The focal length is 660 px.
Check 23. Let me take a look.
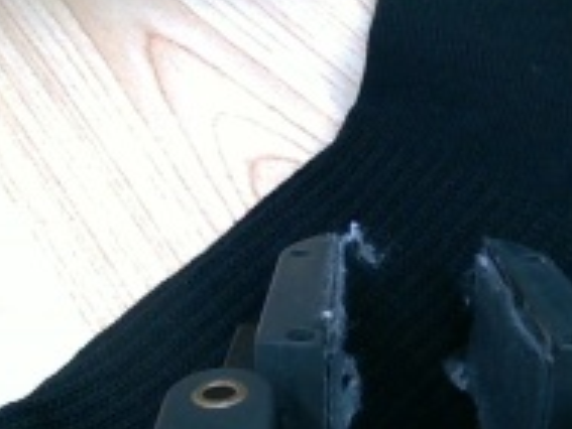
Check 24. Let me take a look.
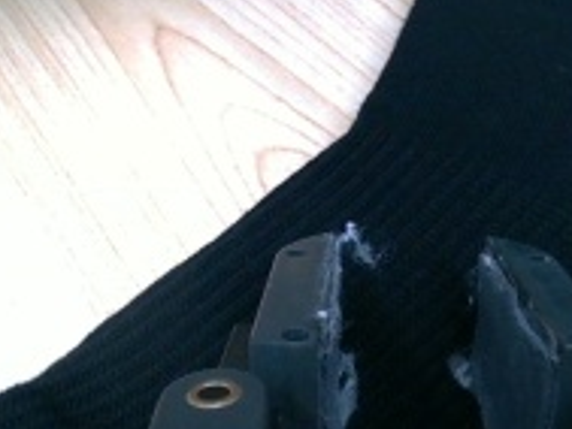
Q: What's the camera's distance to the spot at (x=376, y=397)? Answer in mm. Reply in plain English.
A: It's roughly 95 mm from the lens.
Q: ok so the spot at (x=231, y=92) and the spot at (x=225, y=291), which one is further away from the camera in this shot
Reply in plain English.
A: Probably the spot at (x=231, y=92).
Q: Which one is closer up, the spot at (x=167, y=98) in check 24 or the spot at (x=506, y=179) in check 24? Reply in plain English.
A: It looks like the spot at (x=506, y=179) in check 24 is nearer.
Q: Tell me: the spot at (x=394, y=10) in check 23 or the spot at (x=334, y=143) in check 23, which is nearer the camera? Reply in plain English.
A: That would be the spot at (x=334, y=143) in check 23.
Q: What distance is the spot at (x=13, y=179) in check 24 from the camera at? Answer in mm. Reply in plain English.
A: 143 mm.
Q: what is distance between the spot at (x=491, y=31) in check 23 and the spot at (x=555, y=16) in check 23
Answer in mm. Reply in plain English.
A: Best guess: 16 mm.
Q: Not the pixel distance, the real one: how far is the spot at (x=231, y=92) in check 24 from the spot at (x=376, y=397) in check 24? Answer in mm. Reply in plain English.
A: Around 80 mm.
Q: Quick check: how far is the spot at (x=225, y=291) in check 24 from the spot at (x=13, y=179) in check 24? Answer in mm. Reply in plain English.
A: About 61 mm.
